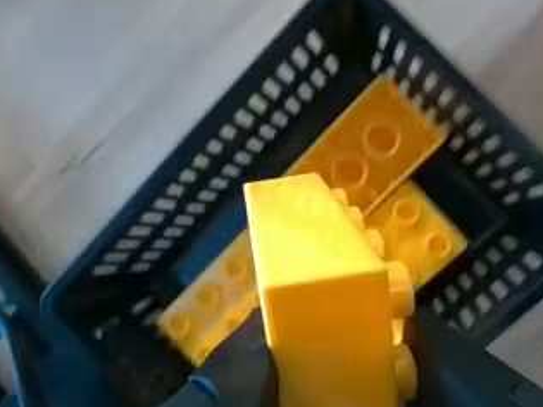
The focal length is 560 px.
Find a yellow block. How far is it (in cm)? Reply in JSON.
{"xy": [335, 294], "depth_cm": 8.4}
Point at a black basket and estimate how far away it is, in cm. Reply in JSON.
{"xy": [531, 225], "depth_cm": 19.1}
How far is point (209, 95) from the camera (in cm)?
23.4
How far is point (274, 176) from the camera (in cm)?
22.9
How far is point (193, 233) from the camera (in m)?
0.237
